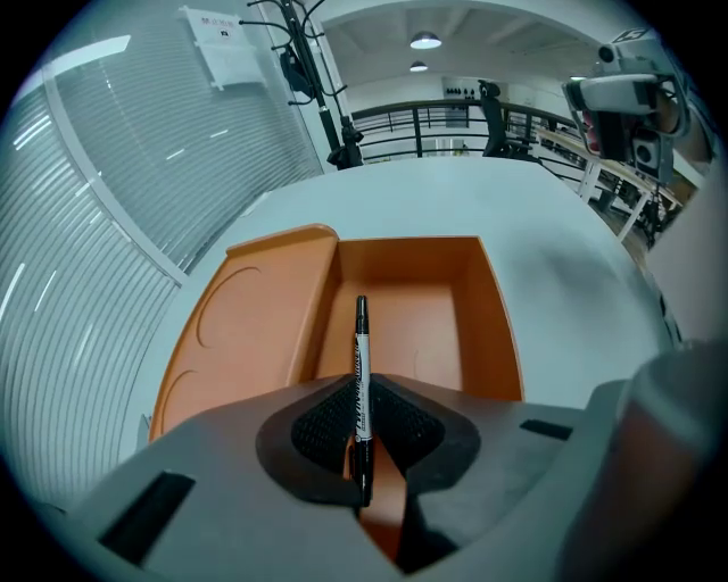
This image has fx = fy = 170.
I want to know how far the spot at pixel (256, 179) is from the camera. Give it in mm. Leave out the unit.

598

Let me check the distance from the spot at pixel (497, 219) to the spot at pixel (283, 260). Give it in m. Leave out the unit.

0.287

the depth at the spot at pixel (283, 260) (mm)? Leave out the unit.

141

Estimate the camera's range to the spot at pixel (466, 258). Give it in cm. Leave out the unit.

13.5

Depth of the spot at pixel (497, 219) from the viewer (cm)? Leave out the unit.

20.6

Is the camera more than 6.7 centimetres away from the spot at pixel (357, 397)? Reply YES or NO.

YES

